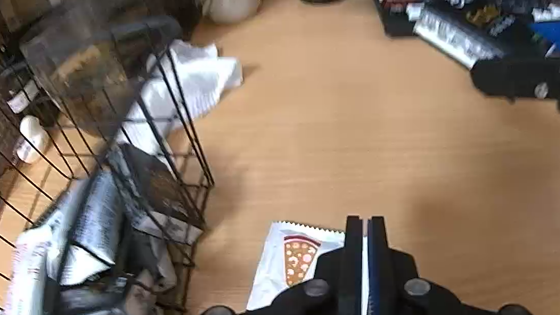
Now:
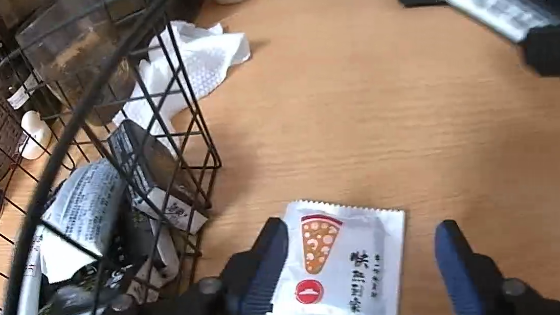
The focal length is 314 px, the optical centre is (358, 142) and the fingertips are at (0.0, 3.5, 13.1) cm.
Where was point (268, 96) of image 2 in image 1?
[258, 120]
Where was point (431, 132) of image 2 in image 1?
[408, 161]
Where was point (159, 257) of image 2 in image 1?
[157, 268]
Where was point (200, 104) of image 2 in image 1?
[196, 129]
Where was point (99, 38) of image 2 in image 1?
[100, 53]
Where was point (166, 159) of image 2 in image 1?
[164, 178]
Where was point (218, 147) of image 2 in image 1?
[211, 168]
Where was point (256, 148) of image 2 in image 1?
[246, 170]
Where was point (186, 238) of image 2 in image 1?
[182, 249]
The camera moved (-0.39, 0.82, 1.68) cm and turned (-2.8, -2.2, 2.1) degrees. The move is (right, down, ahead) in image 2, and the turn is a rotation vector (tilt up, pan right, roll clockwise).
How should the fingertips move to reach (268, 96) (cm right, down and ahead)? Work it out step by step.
In image 1: (258, 120)
Lens distortion: too large to triangulate
Depth: about 21.8 cm
Right of the camera: about -6.5 cm
Down from the camera: about -3.3 cm
From the fingertips = (right, down, depth) - fingertips = (-6.5, -3.3, 21.8) - (0.0, 3.5, 13.1) = (-6.5, -6.8, 8.7) cm
Between the fingers? no
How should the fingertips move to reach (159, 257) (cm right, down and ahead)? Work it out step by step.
In image 1: (157, 268)
Lens distortion: too large to triangulate
Depth: about 12.2 cm
Right of the camera: about -9.6 cm
Down from the camera: about 5.6 cm
From the fingertips = (right, down, depth) - fingertips = (-9.6, 5.6, 12.2) - (0.0, 3.5, 13.1) = (-9.6, 2.1, -0.9) cm
Between the fingers? no
